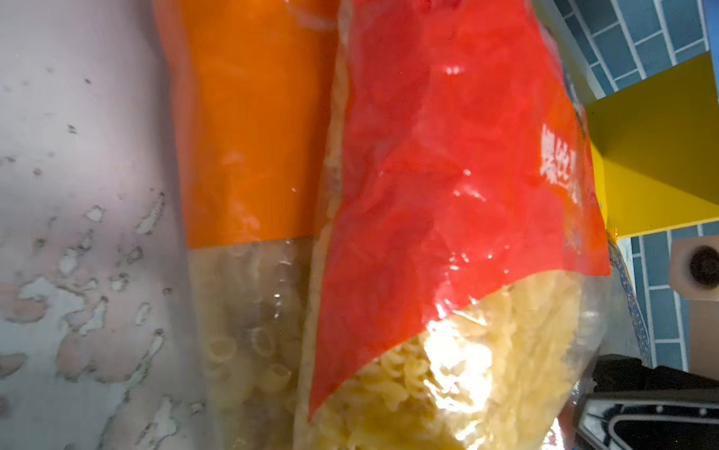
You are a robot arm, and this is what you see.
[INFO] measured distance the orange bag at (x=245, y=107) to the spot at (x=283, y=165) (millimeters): 17
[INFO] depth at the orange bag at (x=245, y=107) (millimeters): 102
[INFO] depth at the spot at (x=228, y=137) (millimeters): 101
